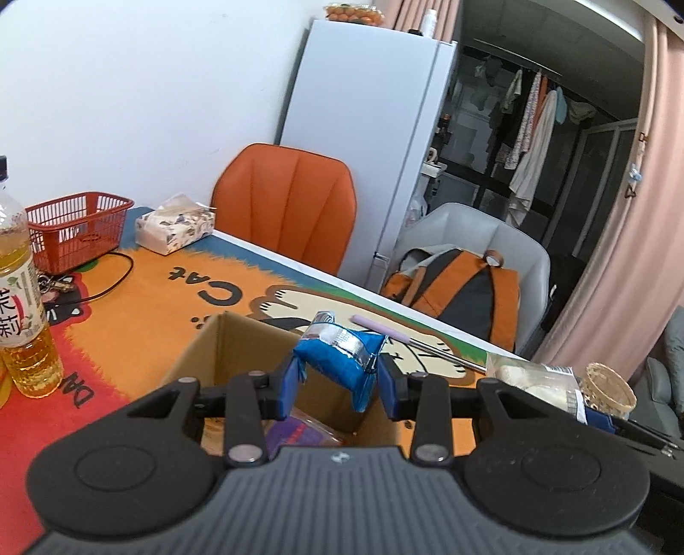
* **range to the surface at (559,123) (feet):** 6.2
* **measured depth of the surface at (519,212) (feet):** 7.4
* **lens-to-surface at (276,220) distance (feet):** 3.5
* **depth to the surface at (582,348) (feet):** 4.5
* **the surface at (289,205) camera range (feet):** 3.5
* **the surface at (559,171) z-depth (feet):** 8.2
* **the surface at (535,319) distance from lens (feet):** 2.4
